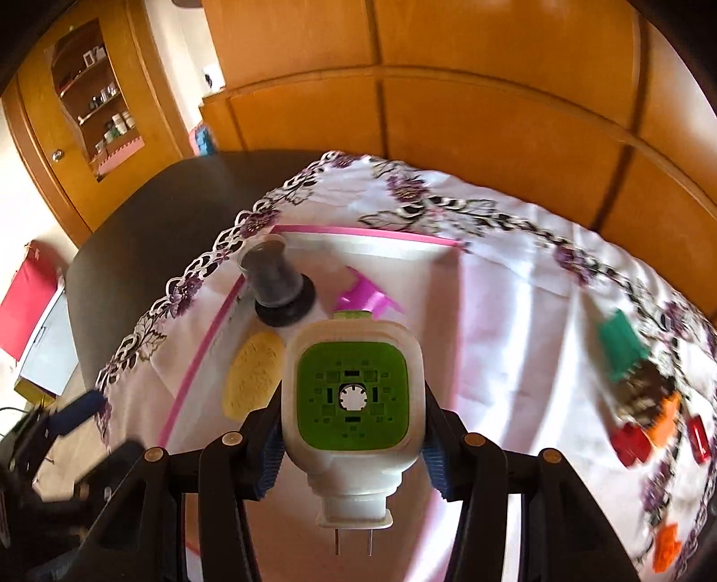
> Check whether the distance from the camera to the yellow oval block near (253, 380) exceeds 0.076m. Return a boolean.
true
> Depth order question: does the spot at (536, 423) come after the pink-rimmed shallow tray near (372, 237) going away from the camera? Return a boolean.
false
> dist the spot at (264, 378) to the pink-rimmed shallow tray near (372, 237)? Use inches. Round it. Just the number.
6
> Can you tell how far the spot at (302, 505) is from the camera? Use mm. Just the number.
151
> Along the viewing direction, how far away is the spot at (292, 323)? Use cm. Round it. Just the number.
23
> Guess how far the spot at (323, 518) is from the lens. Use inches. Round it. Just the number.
3
